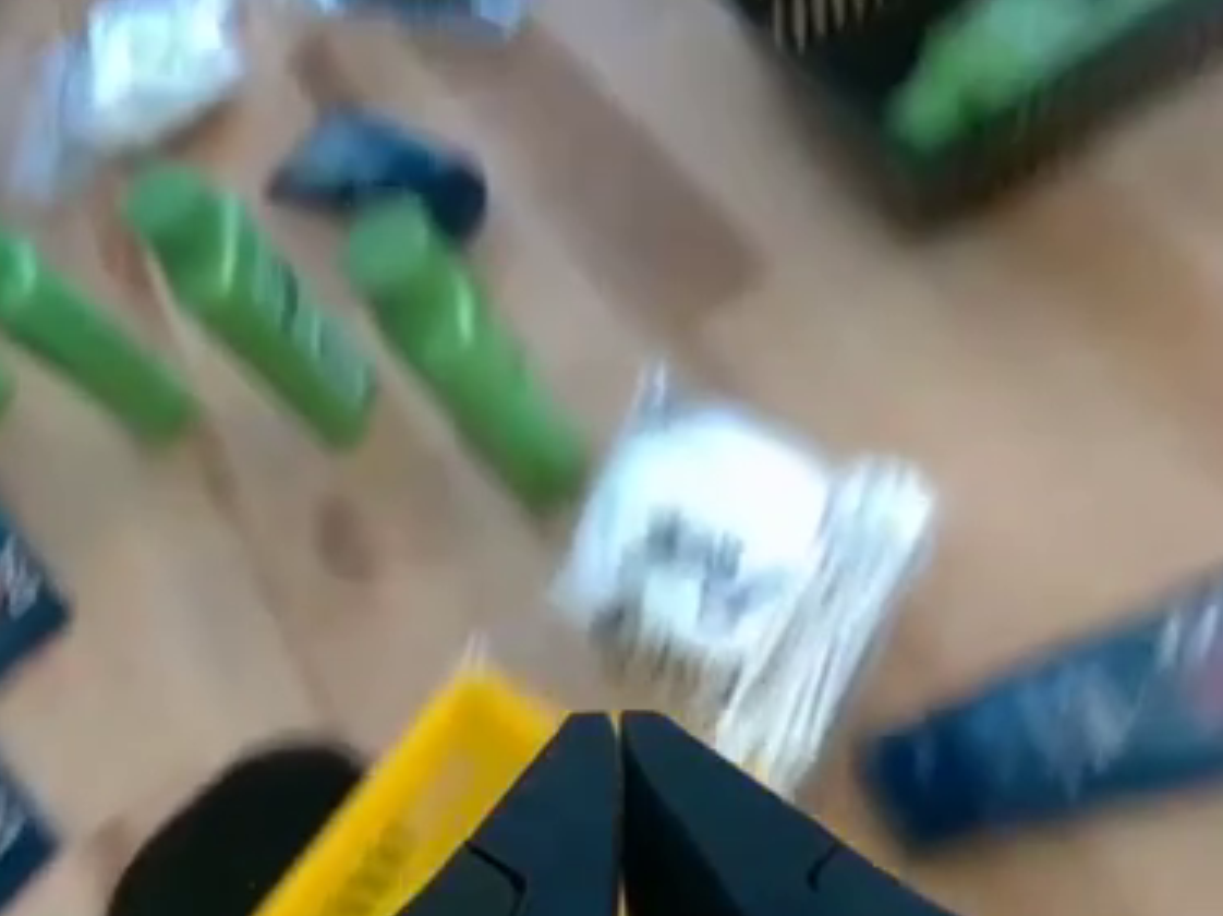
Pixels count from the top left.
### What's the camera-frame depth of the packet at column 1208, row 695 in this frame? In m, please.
About 0.216 metres from the camera.

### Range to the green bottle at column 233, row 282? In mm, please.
Looks like 276 millimetres.

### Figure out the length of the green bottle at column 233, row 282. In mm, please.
I'd say 98 millimetres.

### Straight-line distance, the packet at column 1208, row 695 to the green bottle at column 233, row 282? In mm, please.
Close to 246 millimetres.

